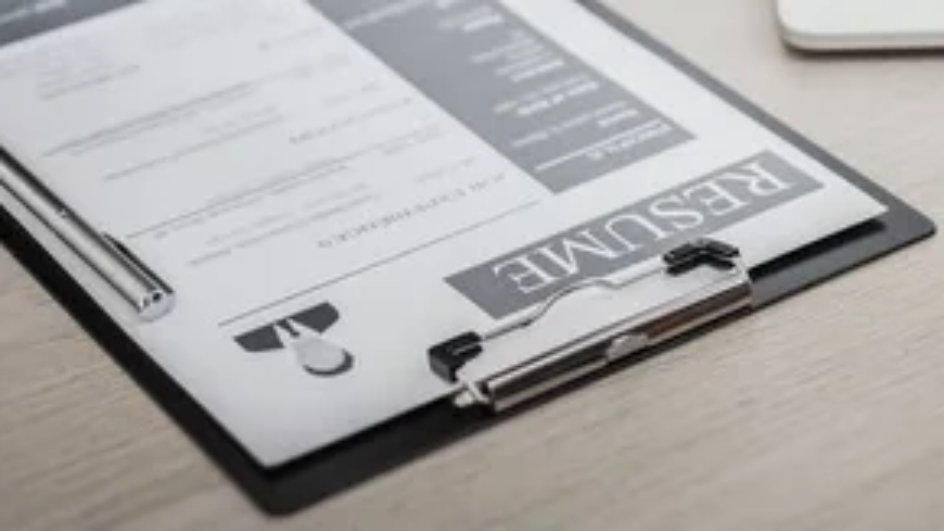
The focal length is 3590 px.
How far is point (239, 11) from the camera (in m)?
1.308
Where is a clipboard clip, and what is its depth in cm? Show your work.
Pixel: (600, 340)
Opposite edges: (450, 382), (747, 272)
Size in the image = √((747 − 450)² + (382 − 272)²) = 317 px
Real size ≈ 9.8 cm
Distance from the camera = focal length × real size / size in the image = 3590 × 9.8 / 317 = 111.0 cm
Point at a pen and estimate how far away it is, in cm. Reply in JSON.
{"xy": [69, 226], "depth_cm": 117.2}
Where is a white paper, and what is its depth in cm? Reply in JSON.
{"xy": [343, 151], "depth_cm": 121.7}
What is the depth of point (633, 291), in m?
1.134
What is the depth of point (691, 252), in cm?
114.7
